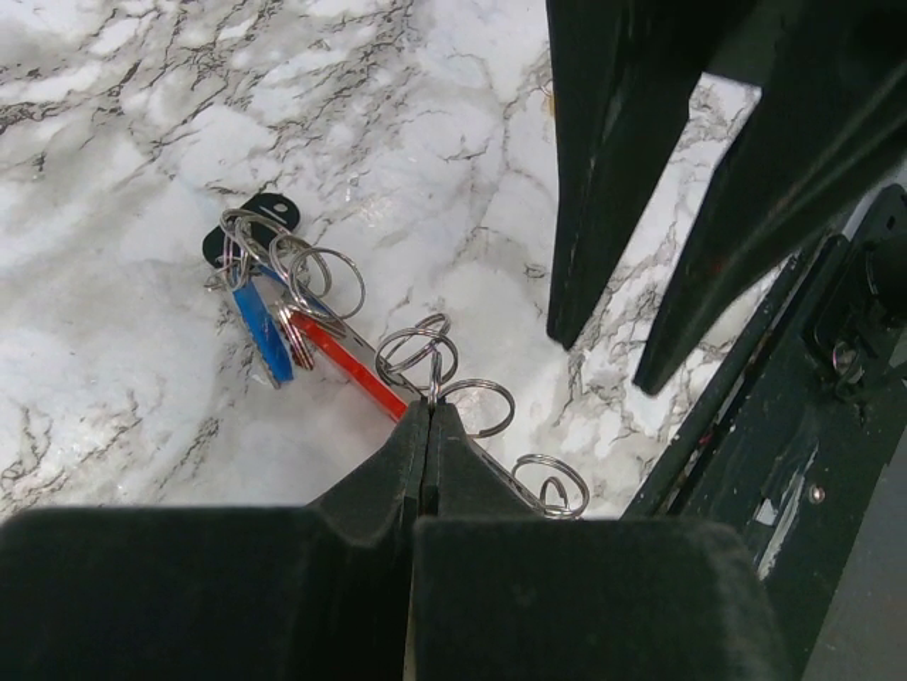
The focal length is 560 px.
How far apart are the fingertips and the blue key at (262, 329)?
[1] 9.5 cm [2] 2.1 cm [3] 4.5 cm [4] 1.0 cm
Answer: 1
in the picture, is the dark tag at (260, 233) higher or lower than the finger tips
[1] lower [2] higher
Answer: 2
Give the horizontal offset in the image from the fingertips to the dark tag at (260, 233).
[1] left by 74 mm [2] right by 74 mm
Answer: 1
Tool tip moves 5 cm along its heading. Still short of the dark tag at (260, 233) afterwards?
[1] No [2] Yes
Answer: 2
